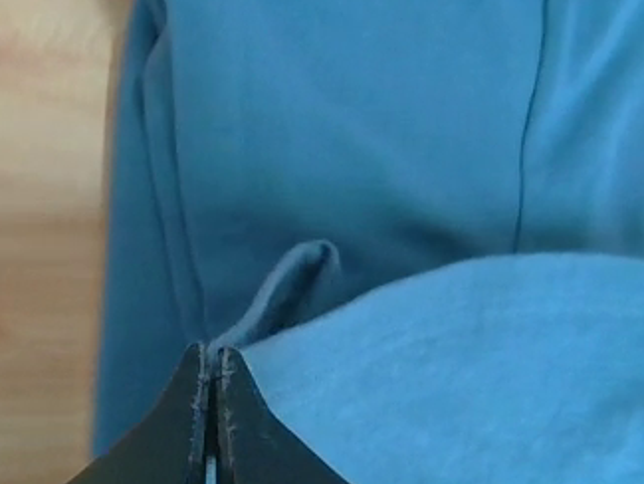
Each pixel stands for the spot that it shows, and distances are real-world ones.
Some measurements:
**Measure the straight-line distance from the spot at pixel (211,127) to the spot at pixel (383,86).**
Estimated: 6.9 centimetres.

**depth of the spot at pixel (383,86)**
That's 27.0 centimetres.

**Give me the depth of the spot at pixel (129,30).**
I'd say 22.9 centimetres.

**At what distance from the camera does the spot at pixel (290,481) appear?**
8.5 centimetres, roughly.

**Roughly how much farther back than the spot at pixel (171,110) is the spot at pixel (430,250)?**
By about 5.9 centimetres.

